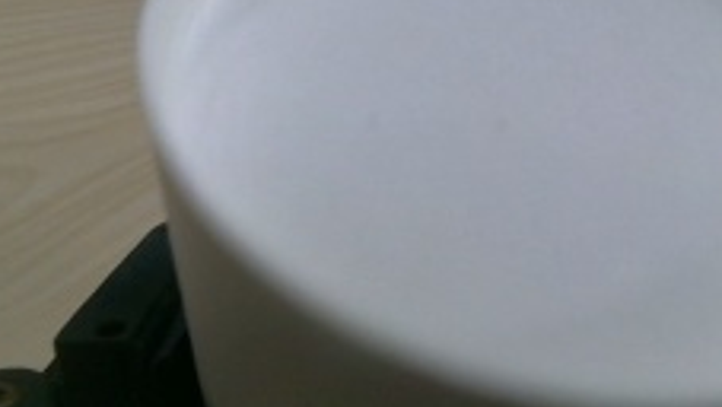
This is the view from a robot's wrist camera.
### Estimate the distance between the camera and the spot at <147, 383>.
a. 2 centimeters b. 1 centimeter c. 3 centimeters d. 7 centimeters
d

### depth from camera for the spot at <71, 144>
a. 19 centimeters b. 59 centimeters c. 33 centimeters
c

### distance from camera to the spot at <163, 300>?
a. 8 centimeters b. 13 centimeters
a

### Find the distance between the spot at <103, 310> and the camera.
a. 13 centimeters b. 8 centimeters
b

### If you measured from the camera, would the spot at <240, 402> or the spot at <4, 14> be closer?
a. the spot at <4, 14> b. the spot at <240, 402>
b

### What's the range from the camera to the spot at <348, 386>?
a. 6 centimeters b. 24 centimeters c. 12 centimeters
a

